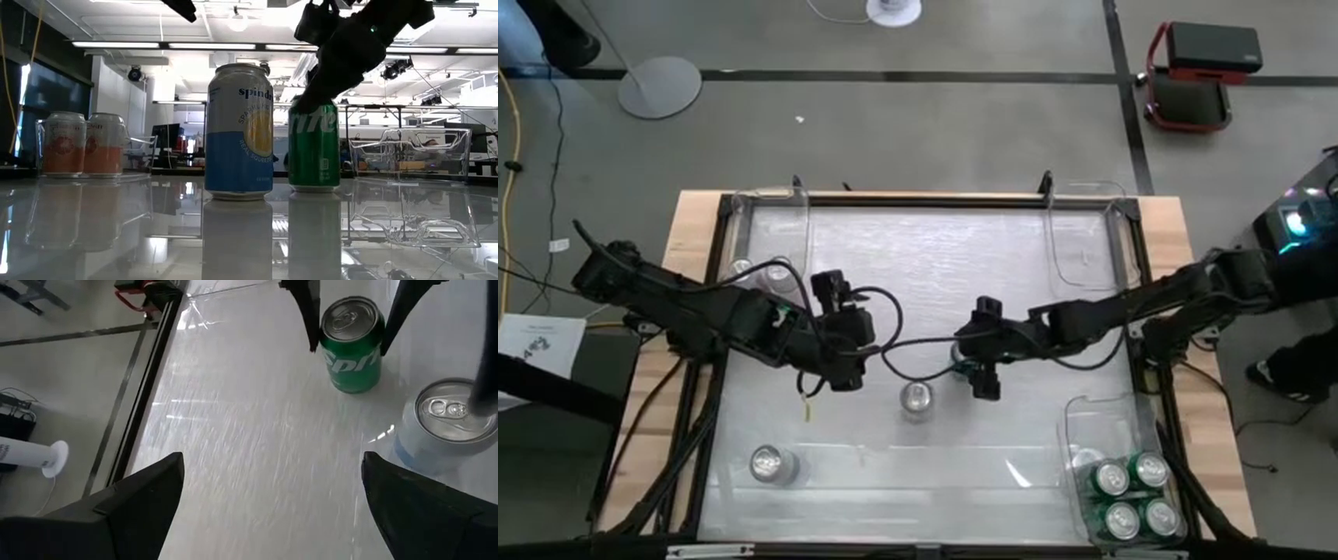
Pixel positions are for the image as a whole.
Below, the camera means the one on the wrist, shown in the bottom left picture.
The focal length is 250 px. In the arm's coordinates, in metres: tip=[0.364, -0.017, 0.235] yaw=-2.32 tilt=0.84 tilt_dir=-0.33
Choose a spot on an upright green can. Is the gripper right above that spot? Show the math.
Upright green can: at (352, 345)
Where the gripper would land: (341, 506)
Offset right in the image ~ 0.045 m
Offset up in the image ~ 0.140 m
Image right, in the arm's axes = (cos(yaw), sin(yaw)) = (cos(-2.32), sin(-2.32)) = (-0.681, -0.732)
Image up, in the arm's axes = (-sin(yaw), cos(yaw)) = (0.732, -0.681)
Move = offset right * image right + offset up * image up = 0.045 * (-0.681, -0.732) + 0.140 * (0.732, -0.681) = (0.072, -0.128) m
New position = tip + move = (0.364, -0.017) + (0.072, -0.128) = (0.436, -0.145) m
Distance to move = sqrt(0.072**2 + (-0.128)**2) = 0.147 m
Lined up (within 0.02 m)? 0.147 >= 0.02, so no
